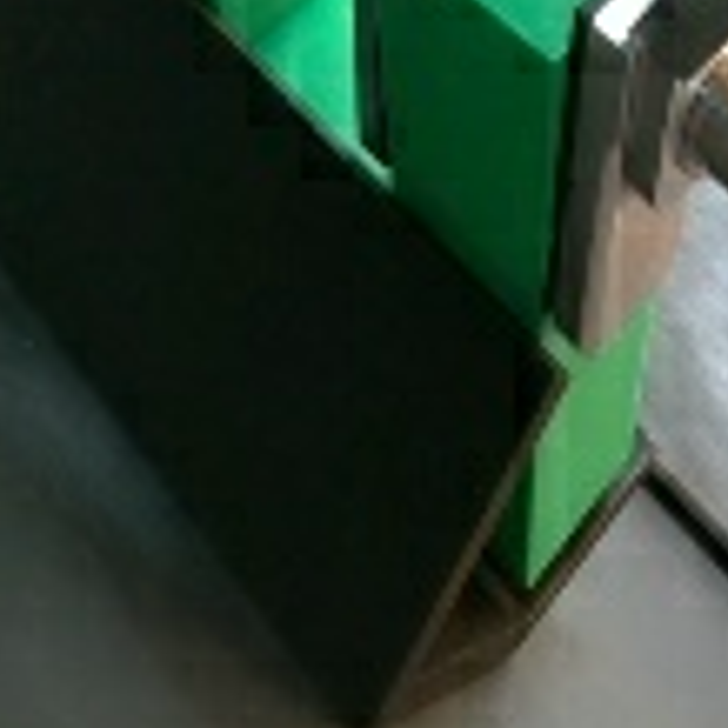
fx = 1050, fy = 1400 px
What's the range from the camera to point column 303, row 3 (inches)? 7.2
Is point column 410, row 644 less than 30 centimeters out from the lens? yes
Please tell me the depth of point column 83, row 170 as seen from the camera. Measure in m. 0.176
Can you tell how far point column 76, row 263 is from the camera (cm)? 17.7
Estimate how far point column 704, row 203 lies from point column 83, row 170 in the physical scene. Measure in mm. 299
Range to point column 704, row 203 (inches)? 16.2
